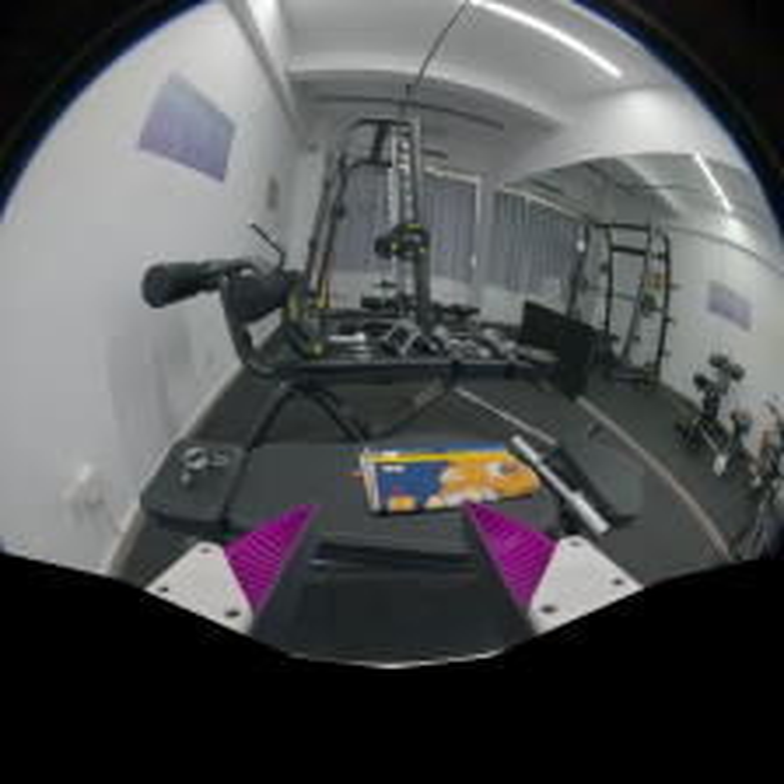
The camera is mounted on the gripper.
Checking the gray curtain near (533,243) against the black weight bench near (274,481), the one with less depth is the black weight bench.
